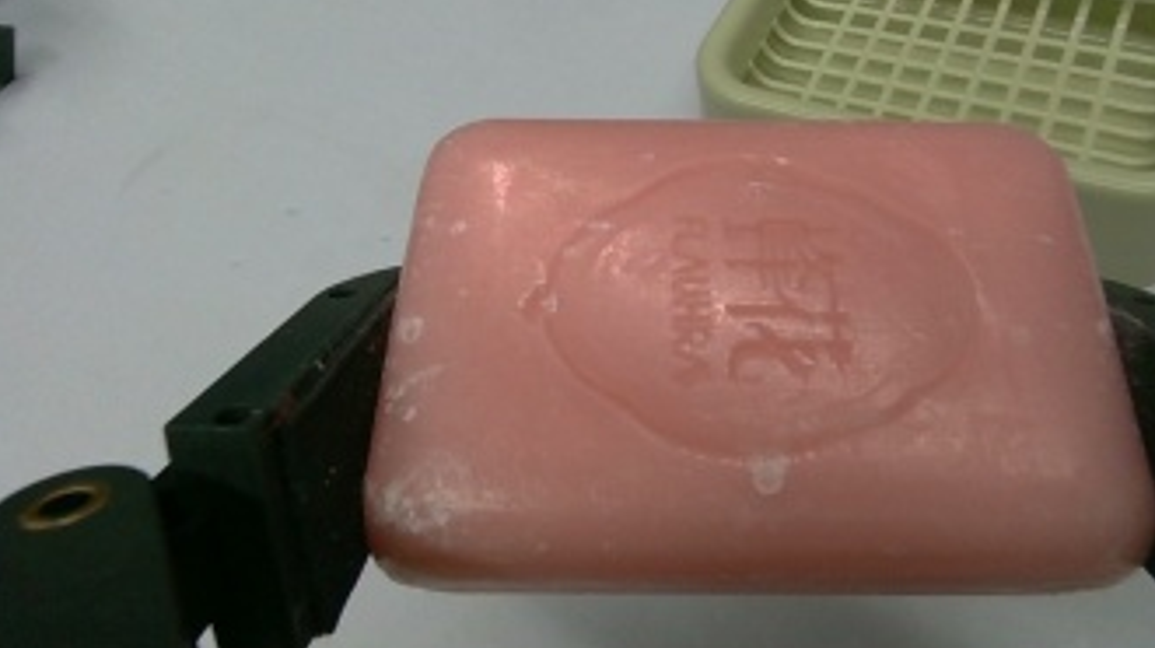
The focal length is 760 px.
Q: What's the z-distance of the soap bar from the camera, in millimetres? Roughly is fine. Digits only.
A: 73
Q: Could a parallel gripper set to 20 mm close around the soap bar?
A: no
Q: How far is the soap dish from me, looking through this camera, in millimetres? Roughly is fine. Digits only.
A: 215
Q: How long is the soap bar please, in millimetres? Roughly is fine. Digits only.
A: 71
